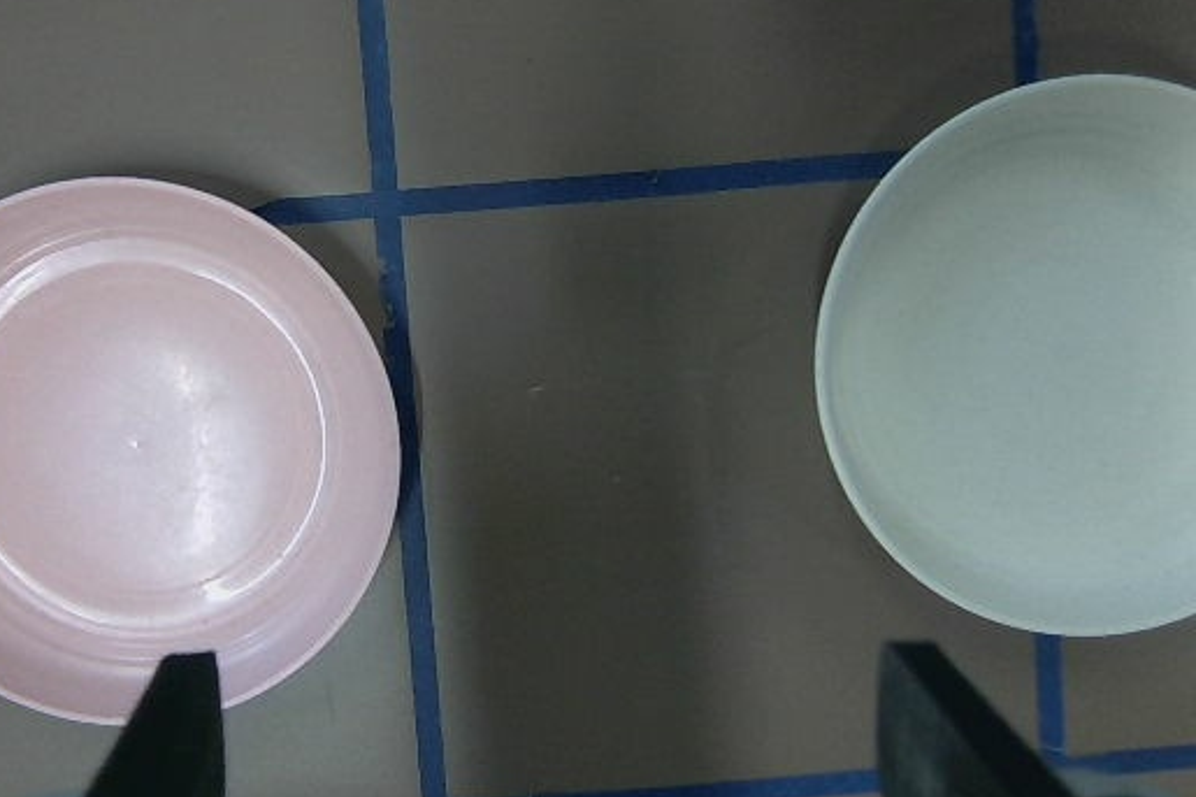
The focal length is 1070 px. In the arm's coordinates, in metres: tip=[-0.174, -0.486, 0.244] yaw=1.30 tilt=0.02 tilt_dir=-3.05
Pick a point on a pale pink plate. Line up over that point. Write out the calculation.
Pale pink plate: at (119, 414)
Going straight down, the gripper lands at: (497, 378)
Error right in the picture: about -0.146 m
Error up in the picture: about -0.013 m
Picture right, in the arm's axes = (cos(yaw), sin(yaw)) = (cos(1.30), sin(1.30)) = (0.267, 0.964)
Picture up, in the arm's axes = (-sin(yaw), cos(yaw)) = (-0.964, 0.267)
Move = error right * picture right + error up * picture up = -0.146 * (0.267, 0.964) + (-0.013) * (-0.964, 0.267) = (-0.026, -0.144) m
New position = tip + move = (-0.174, -0.486) + (-0.026, -0.144) = (-0.200, -0.630) m
Distance to move = sqrt((-0.026)^2 + (-0.144)^2) = 0.146 m
Lined up to begin with (within 0.02 m)? 0.146 >= 0.02, so no
